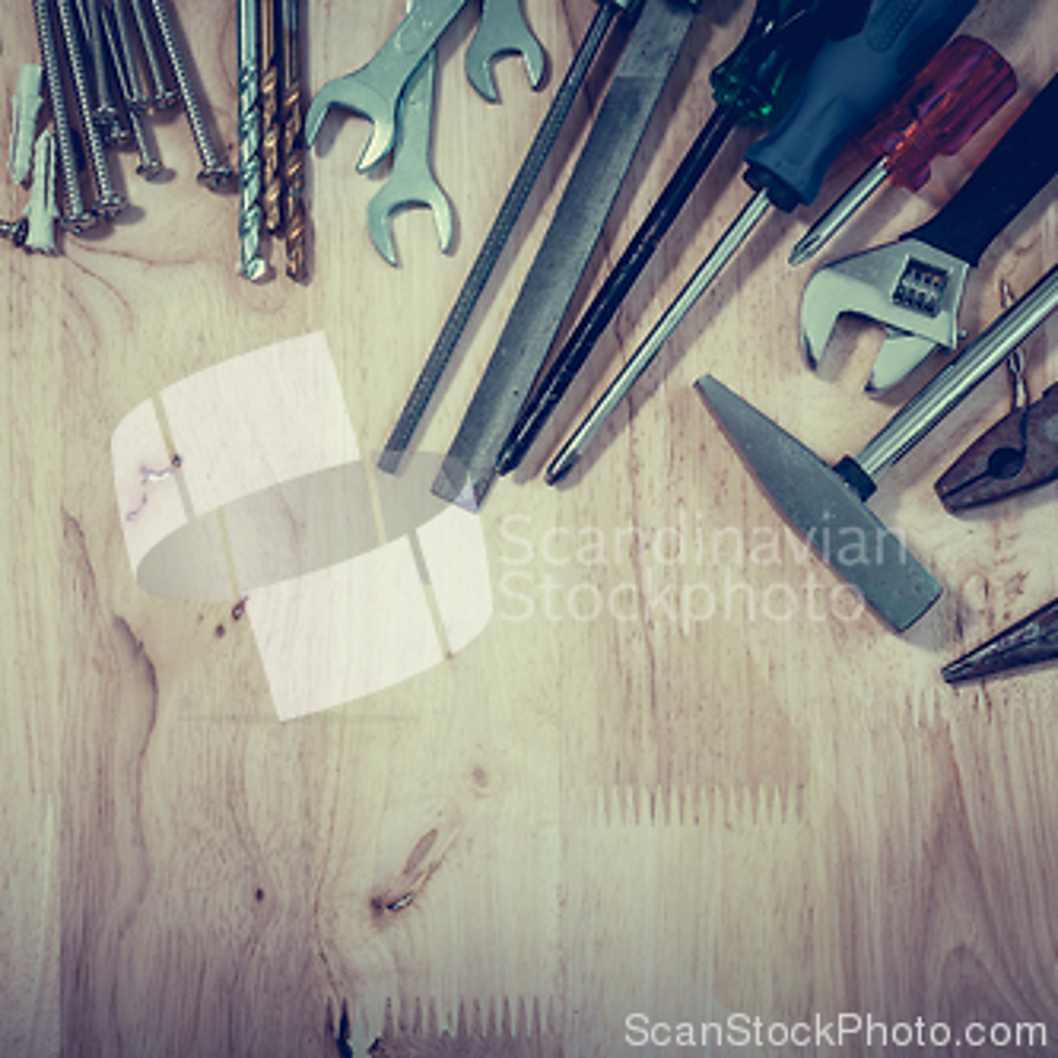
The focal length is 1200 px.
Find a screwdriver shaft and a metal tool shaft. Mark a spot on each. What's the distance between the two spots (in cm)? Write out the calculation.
Screwdriver shaft: pixel (617, 287), depth ≈ 37.2 cm
Metal tool shaft: pixel (659, 335), depth ≈ 37.3 cm
Offset in the image plane ≈ 1.9 cm
Depth offset = 37.3 − 37.2 = 0.1 cm
Total distance = √(offset in the image plane² + depth offset²) = √(1.9² + 0.1²) = 1.9 cm
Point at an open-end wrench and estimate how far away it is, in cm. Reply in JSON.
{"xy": [411, 166], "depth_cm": 38.5}
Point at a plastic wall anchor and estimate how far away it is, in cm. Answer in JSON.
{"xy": [23, 122], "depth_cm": 38.3}
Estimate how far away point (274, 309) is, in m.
0.389
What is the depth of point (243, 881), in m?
0.388
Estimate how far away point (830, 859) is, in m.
0.389
